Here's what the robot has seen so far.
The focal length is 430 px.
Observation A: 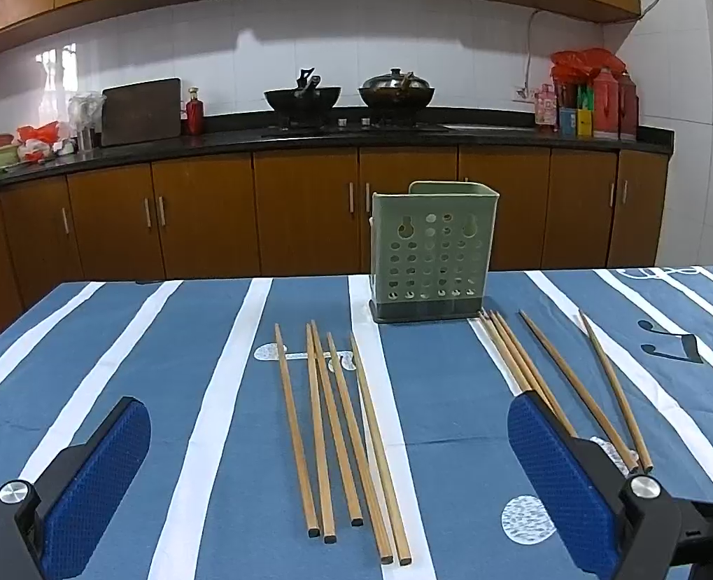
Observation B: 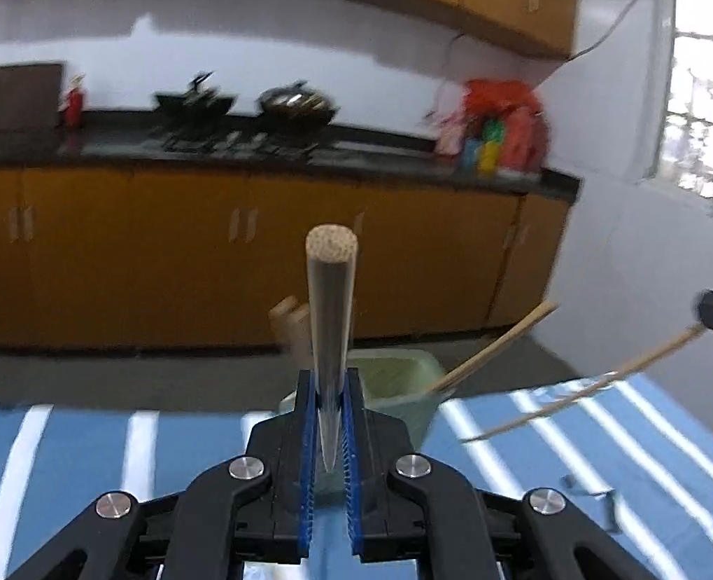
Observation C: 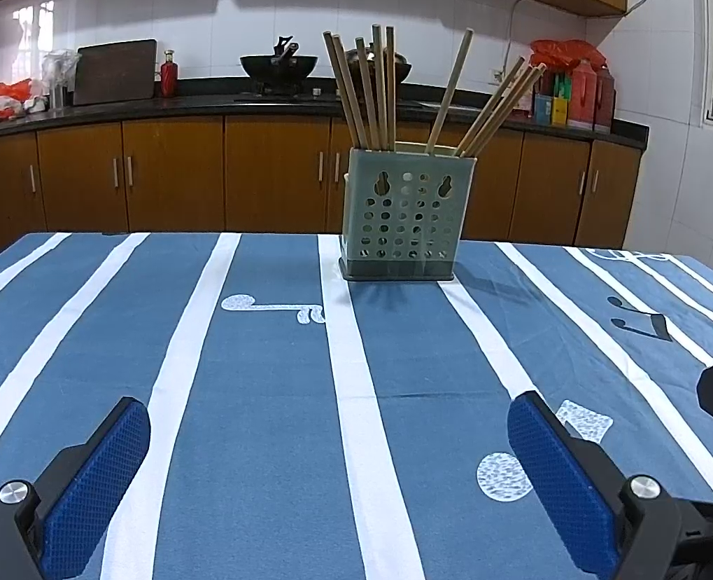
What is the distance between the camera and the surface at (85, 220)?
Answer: 140.4 centimeters.
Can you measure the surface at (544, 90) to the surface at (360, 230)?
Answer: 205.5 centimeters.
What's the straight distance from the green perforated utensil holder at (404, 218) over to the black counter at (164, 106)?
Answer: 130.3 centimeters.
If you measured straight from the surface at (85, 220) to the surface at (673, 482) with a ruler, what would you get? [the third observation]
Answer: 177.0 centimeters.
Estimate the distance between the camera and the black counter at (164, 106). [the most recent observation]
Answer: 134.8 centimeters.
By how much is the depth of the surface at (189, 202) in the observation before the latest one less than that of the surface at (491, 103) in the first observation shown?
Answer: 73.2 centimeters.
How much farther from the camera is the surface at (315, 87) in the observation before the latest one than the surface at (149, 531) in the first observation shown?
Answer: 157.1 centimeters.
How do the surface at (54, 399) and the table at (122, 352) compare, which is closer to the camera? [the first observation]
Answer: The surface at (54, 399).
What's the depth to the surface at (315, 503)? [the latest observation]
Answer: 21.5 centimeters.
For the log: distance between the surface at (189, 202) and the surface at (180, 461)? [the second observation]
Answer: 104.9 centimeters.
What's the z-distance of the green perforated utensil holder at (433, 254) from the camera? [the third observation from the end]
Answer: 45.0 centimeters.
